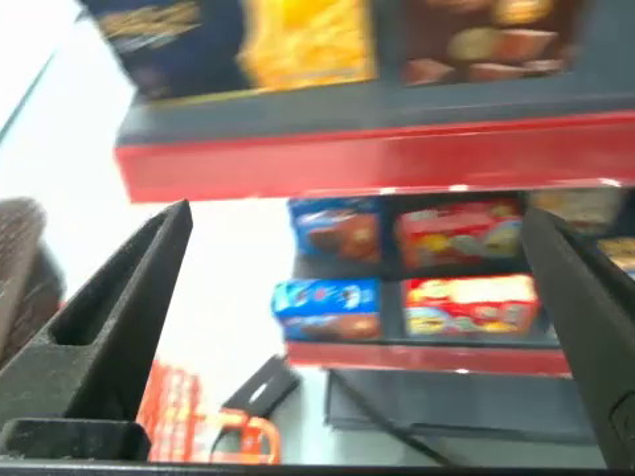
Which one's further back, the surface at (242, 167) or the surface at (606, 135)?
The surface at (242, 167)

the depth at the surface at (310, 99)?
24.4 cm

Is the distance from the camera to the surface at (266, 120) smaller than the distance from the camera to the surface at (539, 44)? True or false?
False

Does the camera see the surface at (470, 280) at a greater distance than the surface at (478, 103)? True or false?
True

How far apart, point to point, are the surface at (478, 103) and the surface at (310, 99)?
8.9 cm

